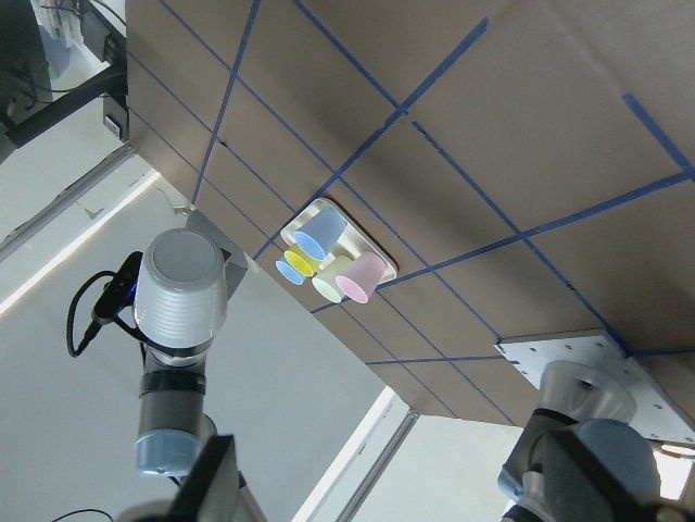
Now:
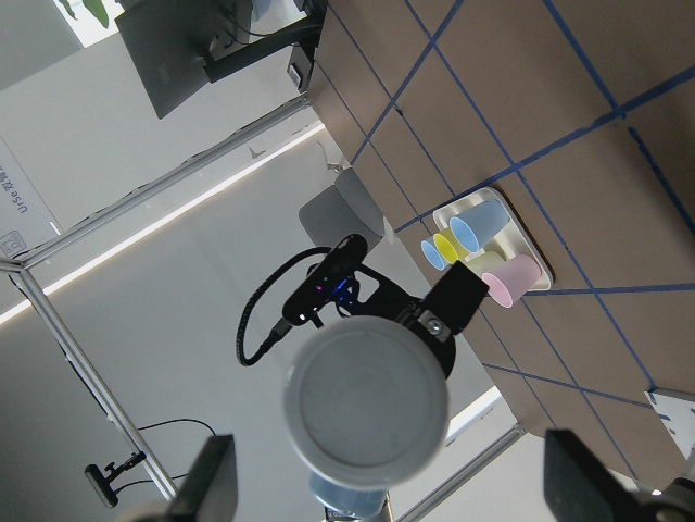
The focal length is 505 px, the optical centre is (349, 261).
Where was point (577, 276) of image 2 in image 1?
[414, 260]
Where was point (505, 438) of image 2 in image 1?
[403, 426]
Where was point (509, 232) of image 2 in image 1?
[349, 234]
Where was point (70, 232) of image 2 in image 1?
out of view
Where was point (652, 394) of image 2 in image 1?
[500, 345]
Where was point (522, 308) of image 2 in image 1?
[382, 301]
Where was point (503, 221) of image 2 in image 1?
[341, 225]
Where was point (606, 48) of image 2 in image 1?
[375, 57]
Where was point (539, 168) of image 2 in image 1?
[356, 171]
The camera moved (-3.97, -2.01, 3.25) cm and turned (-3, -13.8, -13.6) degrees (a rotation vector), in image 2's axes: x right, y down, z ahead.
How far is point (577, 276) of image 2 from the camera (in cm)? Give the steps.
In image 1: (414, 260)
Lens distortion: small
Without the rotation = (414, 260) rotated by (3, 13.8, 13.6) degrees = (545, 264)
Parallax in x = 545 − 577 = -32 px
Pixels from centre = 545 − 349 = 196 px
Depth = (focal length × move right − pixels from centre × move ahead) ÷ parallax = (505 × (-3.97) − 196 × 3.25) ÷ (-32) = (-2004.85 − 637) ÷ (-32) = -2641.85 ÷ (-32) = 82.6 cm
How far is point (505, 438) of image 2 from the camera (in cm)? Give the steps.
In image 1: (403, 426)
Lens distortion: small
Without the rotation = (403, 426) rotated by (3, 13.8, 13.6) degrees = (489, 427)
Parallax in x = 489 − 505 = -16 px
Pixels from centre = 489 − 349 = 140 px
Depth = (focal length × move right − pixels from centre × move ahead) ÷ parallax = (505 × (-3.97) − 140 × 3.25) ÷ (-16) = (-2004.85 − 455) ÷ (-16) = -2459.85 ÷ (-16) = 153.7 cm
